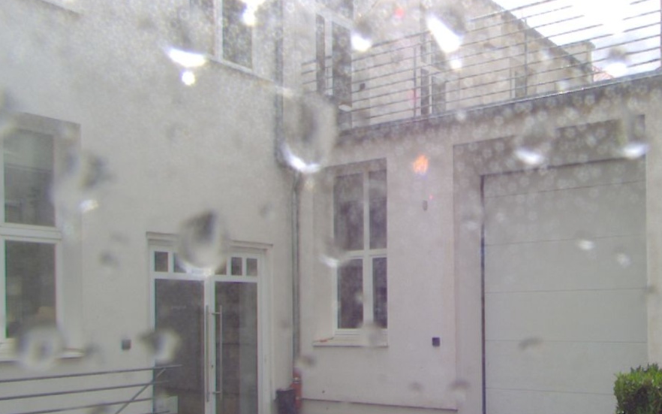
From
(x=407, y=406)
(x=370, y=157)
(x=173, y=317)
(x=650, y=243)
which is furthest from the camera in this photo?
(x=173, y=317)

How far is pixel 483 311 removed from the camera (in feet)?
31.2

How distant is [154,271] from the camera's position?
938 cm

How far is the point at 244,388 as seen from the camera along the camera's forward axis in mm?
11117

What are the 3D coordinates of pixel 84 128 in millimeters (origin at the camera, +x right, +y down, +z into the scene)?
(-2672, -789, 8800)

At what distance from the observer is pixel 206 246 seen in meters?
10.00

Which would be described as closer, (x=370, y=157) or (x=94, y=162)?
(x=94, y=162)

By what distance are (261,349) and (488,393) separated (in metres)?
3.27

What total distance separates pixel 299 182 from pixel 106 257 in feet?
10.1

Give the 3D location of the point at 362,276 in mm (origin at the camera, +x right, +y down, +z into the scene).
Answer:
(525, 1097, 12295)

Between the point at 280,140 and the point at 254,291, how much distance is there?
2423mm

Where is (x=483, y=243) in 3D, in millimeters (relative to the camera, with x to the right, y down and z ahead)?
(2022, 450, 9636)

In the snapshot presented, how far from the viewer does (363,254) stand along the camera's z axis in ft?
34.9

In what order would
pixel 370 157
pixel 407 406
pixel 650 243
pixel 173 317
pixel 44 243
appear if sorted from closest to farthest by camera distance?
1. pixel 650 243
2. pixel 44 243
3. pixel 407 406
4. pixel 370 157
5. pixel 173 317

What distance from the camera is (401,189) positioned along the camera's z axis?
9777 mm

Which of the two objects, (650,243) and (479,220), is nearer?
(650,243)

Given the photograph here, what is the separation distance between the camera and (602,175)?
866cm

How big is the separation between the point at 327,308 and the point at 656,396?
236 inches

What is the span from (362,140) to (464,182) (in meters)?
1.63

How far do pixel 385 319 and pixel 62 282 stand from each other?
3989 mm

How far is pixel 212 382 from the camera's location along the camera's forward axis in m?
9.84

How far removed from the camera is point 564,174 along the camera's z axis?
9002 millimetres
